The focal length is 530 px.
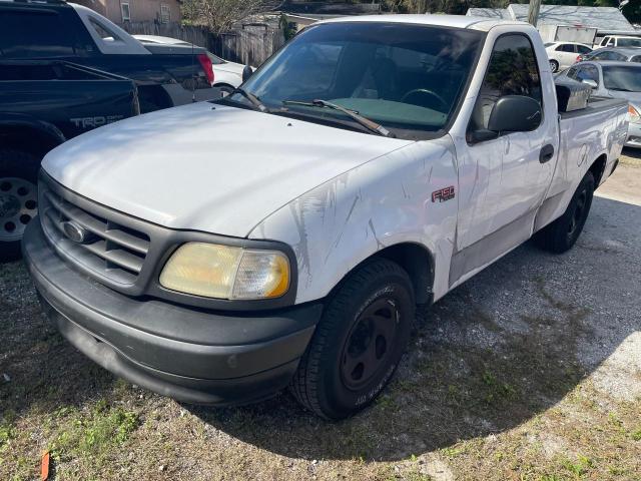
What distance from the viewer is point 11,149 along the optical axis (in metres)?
3.98

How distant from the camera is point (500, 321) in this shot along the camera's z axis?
12.8ft

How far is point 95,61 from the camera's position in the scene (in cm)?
598

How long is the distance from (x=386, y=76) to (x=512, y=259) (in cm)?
254

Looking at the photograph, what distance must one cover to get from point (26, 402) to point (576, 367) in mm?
3243

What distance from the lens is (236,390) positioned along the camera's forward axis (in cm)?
215

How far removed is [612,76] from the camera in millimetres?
10750

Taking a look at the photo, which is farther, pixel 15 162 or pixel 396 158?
pixel 15 162

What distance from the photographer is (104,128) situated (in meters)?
3.13

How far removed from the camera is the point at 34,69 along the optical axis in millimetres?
5395

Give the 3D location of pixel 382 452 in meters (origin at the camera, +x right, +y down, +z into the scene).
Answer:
(0.30, 1.04, 2.61)

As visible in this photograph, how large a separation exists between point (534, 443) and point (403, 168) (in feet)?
5.16

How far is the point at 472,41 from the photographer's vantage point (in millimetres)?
3195

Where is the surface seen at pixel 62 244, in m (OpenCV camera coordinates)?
(-1.26, 0.02, 2.59)

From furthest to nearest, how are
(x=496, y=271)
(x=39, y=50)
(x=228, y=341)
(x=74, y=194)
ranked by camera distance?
(x=39, y=50) > (x=496, y=271) > (x=74, y=194) > (x=228, y=341)

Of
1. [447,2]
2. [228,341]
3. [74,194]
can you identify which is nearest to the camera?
[228,341]

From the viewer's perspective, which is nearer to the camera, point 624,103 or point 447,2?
point 624,103

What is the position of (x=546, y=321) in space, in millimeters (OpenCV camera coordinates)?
(1681, 600, 3953)

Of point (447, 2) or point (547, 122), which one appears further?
point (447, 2)

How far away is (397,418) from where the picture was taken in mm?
2832

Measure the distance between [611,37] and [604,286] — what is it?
3595 cm

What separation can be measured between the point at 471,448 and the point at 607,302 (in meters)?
2.33

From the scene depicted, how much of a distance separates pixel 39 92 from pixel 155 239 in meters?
2.56
